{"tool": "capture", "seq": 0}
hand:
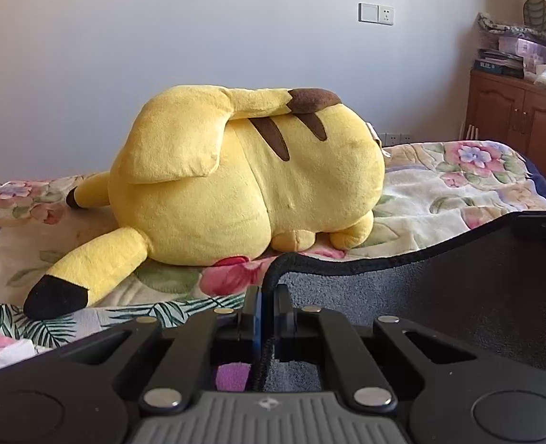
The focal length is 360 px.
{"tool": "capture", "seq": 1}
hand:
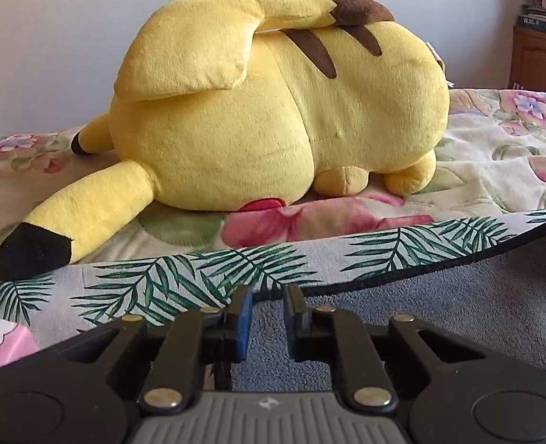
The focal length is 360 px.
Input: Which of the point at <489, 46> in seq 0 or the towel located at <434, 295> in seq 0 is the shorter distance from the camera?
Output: the towel located at <434, 295> in seq 0
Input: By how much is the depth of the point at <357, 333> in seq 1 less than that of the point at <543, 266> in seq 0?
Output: 11.6 centimeters
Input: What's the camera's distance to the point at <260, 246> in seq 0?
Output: 45.5 centimeters
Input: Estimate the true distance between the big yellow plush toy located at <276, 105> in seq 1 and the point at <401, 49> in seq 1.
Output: 15.1 centimeters
